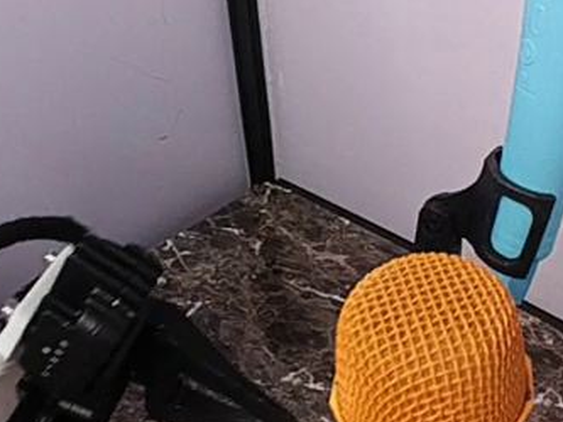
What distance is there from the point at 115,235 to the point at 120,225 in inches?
0.61

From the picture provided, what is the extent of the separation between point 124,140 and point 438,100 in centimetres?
38.8

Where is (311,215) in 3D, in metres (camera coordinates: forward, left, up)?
(0.781, -0.041, -0.006)

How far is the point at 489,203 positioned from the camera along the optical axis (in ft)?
0.781

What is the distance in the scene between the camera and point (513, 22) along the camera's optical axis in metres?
0.503

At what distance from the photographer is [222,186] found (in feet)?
2.886

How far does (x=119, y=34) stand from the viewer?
2.151 ft

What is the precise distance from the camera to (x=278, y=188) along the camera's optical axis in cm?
84.0

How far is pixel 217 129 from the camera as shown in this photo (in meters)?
0.827

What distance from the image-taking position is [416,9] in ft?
1.894

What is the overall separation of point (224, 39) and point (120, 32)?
0.542 ft

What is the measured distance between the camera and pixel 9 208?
0.632 meters

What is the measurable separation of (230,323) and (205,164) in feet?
0.954

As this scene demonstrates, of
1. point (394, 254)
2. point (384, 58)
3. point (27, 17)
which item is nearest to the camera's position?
point (27, 17)

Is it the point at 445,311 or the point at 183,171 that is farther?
the point at 183,171

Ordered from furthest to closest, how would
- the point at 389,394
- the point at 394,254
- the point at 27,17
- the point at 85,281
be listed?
the point at 394,254, the point at 27,17, the point at 85,281, the point at 389,394

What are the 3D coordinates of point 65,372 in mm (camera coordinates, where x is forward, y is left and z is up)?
(151, 61, -45)

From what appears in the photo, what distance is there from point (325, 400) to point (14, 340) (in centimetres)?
42.5

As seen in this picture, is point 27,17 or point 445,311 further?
point 27,17

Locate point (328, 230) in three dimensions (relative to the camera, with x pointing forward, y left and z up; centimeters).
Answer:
(75.2, -6.1, -2.5)

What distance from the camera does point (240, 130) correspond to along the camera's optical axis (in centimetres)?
86.3

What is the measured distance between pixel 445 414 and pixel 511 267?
5.60 inches
